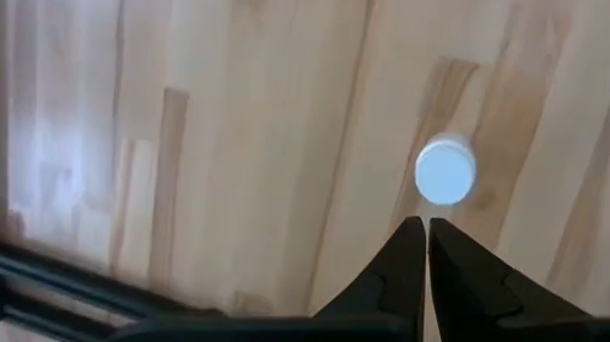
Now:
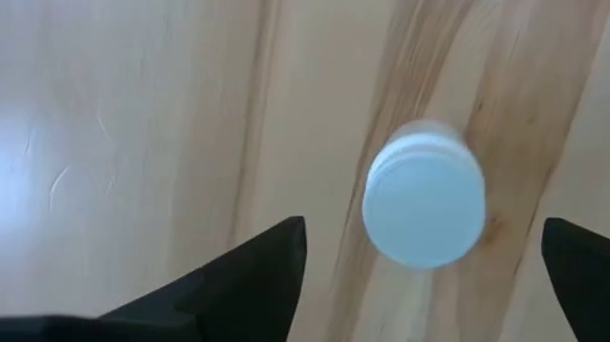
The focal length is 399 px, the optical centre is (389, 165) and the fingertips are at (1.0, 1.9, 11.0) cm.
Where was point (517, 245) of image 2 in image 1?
[501, 211]
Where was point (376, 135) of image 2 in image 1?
[419, 140]
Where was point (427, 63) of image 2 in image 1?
[450, 100]
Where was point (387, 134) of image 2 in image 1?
[426, 140]
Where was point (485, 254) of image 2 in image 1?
[480, 216]
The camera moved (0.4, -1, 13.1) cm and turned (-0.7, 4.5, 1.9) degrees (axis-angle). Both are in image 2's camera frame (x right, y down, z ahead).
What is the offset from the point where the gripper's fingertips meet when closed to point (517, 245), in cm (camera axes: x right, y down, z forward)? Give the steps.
In image 1: (501, 211)
Lens distortion: small
Without the rotation = (501, 211) rotated by (0.7, -4.5, -1.9) degrees = (469, 202)
Disparity in x = 469 - 517 = -48 px
Pixels from centre = 469 - 389 = 80 px
Depth = (focal length * move right - pixels from centre * move ahead) / disparity = (399 * 0.4 - 80 * 13.1) / (-48) = (159.6 - 1048) / (-48) = -888.4 / (-48) = 18.5 cm
Right of the camera = (x - centre x) * depth / focal length = (517 - 389) * 18.5 / 399 = 5.9 cm
Down from the camera = (y - centre y) * depth / focal length = (245 - 165) * 18.5 / 399 = 3.7 cm
Offset = (right, down, depth) - fingertips = (5.9, 3.7, 18.5) - (1.0, 1.9, 11.0) = (4.9, 1.8, 7.5) cm
Between the fingers? no
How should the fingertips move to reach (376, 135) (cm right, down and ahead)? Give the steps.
In image 1: (419, 140)
Lens distortion: small, but there's too little parallax to triangulate reliably
Depth ≈ 18.4 cm
Right of the camera = (x - centre x) * depth / focal length = (376 - 389) * 18.4 / 399 = -0.6 cm
Down from the camera = (y - centre y) * depth / focal length = (135 - 165) * 18.4 / 399 = -1.4 cm
Offset = (right, down, depth) - fingertips = (-0.6, -1.4, 18.4) - (1.0, 1.9, 11.0) = (-1.6, -3.3, 7.4) cm
Between the fingers? no
